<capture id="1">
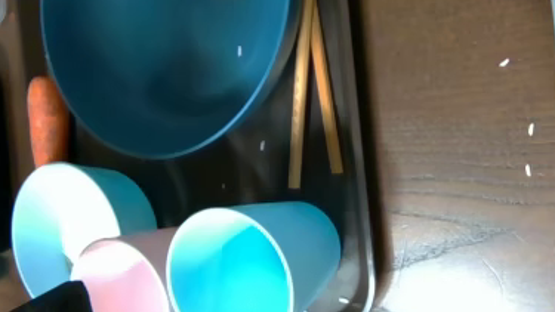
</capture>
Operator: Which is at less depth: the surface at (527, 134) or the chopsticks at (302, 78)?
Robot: surface at (527, 134)
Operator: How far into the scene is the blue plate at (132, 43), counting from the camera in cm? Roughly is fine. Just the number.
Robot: 37
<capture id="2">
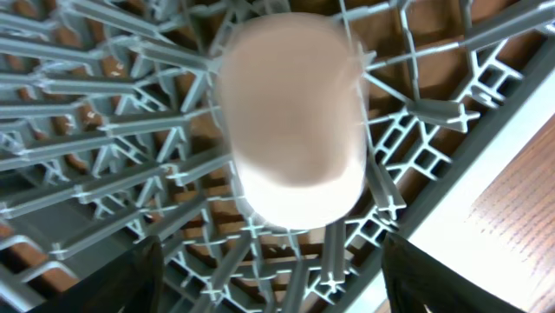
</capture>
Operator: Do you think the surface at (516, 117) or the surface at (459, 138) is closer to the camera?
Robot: surface at (516, 117)
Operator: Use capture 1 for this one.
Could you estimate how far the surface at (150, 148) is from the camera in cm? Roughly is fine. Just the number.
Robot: 33
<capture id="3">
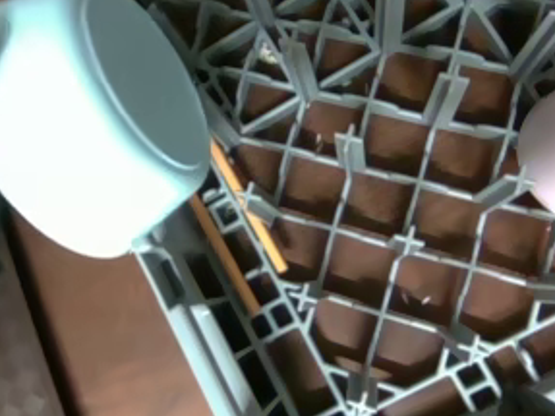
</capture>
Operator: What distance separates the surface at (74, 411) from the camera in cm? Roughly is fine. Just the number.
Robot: 39
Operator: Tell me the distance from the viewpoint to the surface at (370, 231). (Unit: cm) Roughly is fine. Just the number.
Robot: 37
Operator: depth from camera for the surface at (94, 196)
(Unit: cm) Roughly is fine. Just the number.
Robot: 23
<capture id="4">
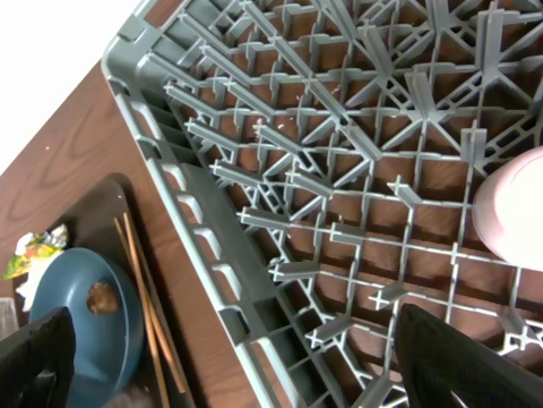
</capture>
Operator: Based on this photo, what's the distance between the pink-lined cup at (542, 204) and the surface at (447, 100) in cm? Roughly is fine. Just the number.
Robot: 14
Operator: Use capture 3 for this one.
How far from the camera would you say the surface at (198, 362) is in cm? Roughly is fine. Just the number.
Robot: 28
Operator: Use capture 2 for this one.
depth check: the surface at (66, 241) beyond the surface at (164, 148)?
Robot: no
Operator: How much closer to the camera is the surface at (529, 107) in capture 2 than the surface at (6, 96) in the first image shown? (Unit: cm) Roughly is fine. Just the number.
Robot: 30
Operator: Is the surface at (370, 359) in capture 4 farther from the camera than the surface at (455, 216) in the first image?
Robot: yes
